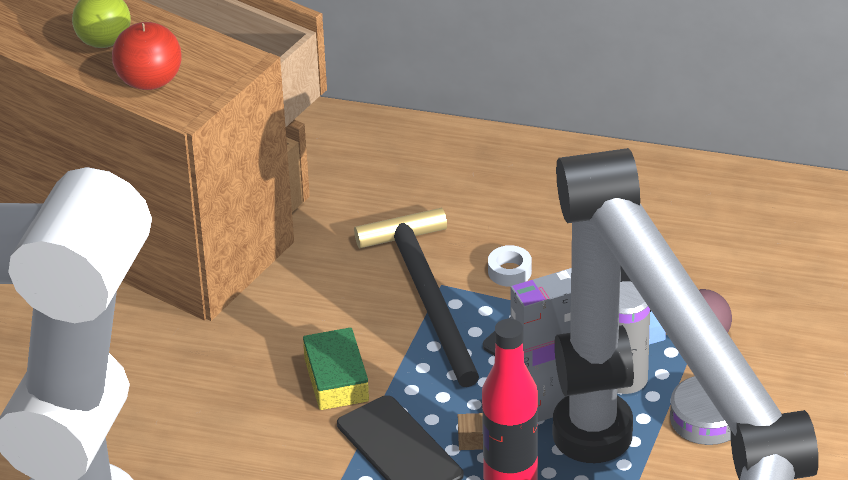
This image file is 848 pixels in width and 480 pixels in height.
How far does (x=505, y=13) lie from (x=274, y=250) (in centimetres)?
42.6

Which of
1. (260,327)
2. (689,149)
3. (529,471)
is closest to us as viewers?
(529,471)

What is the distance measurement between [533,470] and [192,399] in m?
0.42

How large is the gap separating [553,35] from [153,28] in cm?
58.5

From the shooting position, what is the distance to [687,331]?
299.6 centimetres

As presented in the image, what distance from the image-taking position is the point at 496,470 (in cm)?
321.1

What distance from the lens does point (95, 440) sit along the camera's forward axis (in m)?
3.06

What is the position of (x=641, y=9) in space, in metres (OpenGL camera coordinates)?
(0.267, 0.283, -3.592)

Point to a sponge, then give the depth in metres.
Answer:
(335, 368), 3.342 metres

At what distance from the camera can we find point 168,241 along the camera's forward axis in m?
3.41

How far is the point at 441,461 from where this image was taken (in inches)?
128.65

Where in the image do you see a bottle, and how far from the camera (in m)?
(509,410), 3.142 m

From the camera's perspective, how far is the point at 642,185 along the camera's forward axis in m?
3.62

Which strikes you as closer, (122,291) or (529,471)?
(529,471)

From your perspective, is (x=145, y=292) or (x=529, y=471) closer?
(x=529, y=471)

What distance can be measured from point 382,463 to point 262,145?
0.41 meters

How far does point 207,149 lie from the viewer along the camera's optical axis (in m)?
3.31

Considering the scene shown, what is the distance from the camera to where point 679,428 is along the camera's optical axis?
10.788 ft

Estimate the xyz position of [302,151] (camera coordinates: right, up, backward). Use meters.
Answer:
(-0.147, 0.107, -3.541)
